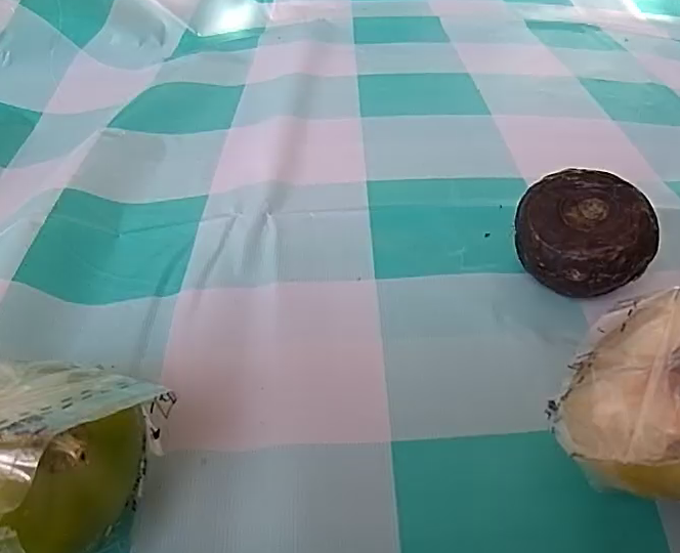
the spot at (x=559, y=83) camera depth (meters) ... 0.301
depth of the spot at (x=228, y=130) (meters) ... 0.265
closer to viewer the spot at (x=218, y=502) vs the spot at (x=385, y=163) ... spot at (x=218, y=502)
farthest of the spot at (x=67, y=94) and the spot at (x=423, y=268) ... spot at (x=67, y=94)
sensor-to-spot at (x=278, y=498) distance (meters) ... 0.125
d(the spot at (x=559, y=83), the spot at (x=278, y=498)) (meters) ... 0.260
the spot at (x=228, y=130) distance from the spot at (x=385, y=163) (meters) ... 0.074
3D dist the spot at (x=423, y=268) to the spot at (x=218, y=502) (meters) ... 0.090
